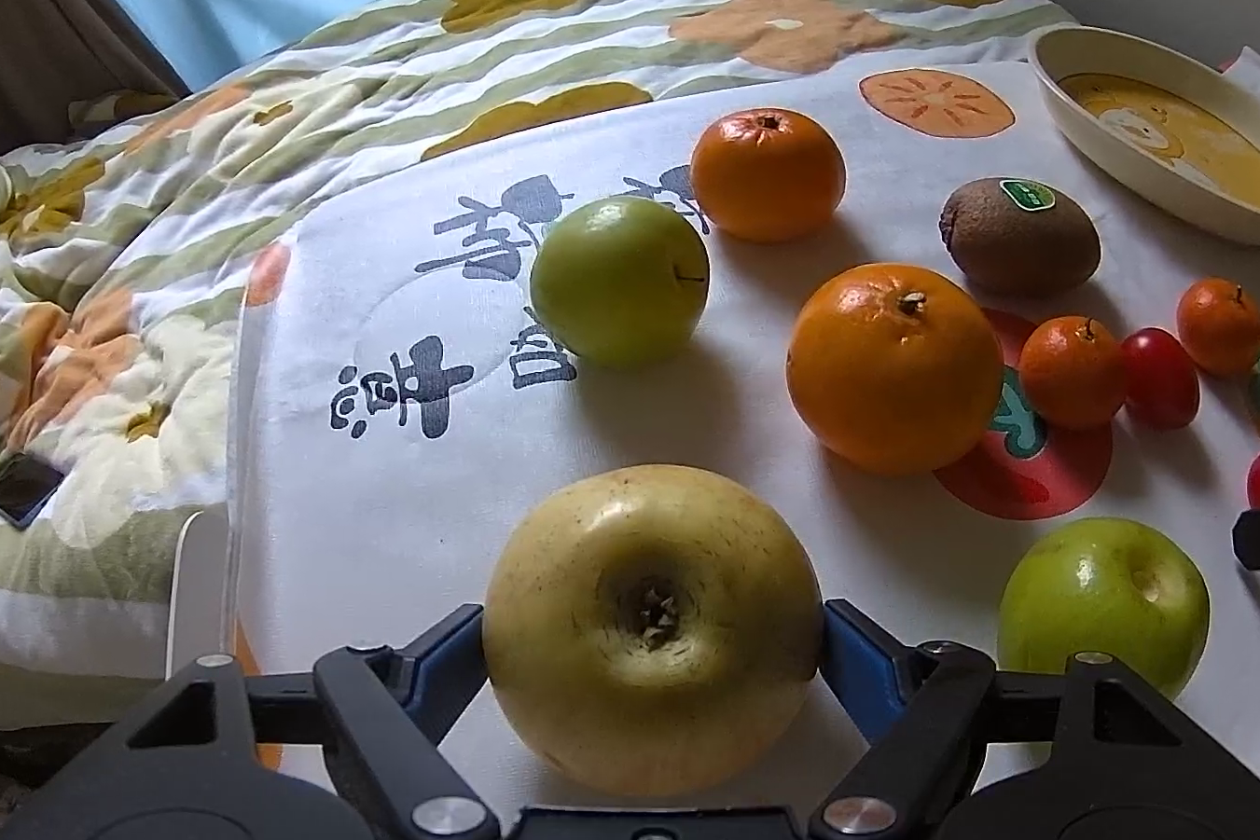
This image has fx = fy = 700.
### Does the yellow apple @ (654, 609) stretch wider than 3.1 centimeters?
yep

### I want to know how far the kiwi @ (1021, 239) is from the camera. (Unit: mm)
Roughly 202 millimeters.

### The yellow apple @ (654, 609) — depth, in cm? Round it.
12 centimeters from the camera.

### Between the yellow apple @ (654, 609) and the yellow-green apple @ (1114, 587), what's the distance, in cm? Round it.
The distance is about 9 centimeters.

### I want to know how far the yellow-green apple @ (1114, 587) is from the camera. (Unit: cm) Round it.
Around 12 centimeters.

